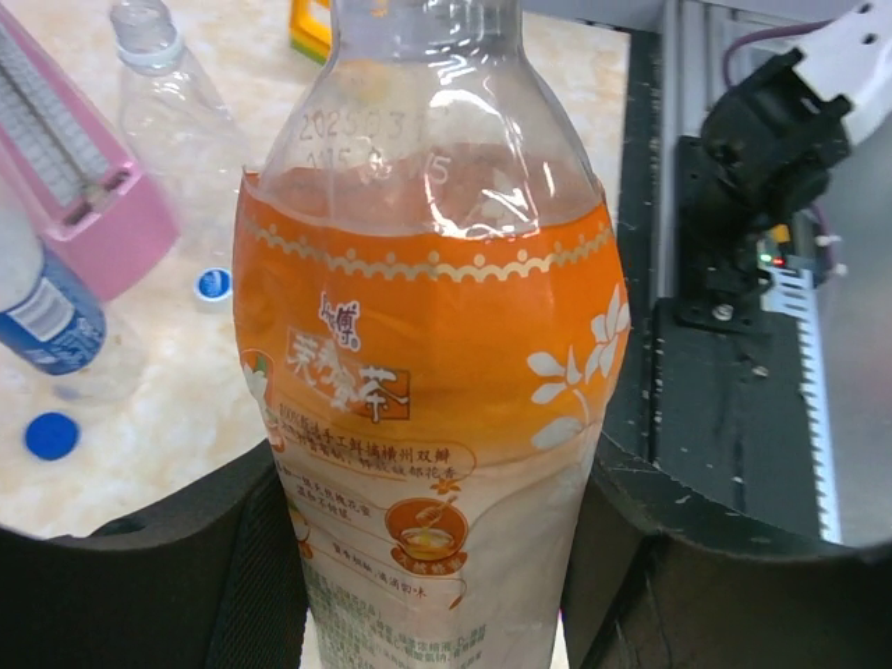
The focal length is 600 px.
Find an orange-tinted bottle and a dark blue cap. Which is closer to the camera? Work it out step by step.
Orange-tinted bottle: at (436, 349), depth ~ 7.3 cm
Dark blue cap: at (52, 435), depth ~ 38.9 cm
Comparison: 7.3 < 38.9
Answer: orange-tinted bottle
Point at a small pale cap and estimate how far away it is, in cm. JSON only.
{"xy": [211, 285], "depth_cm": 44.7}
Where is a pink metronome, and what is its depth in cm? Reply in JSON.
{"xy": [46, 140], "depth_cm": 36.1}
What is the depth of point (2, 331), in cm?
29.7
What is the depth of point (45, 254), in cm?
30.4
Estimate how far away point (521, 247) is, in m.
0.074
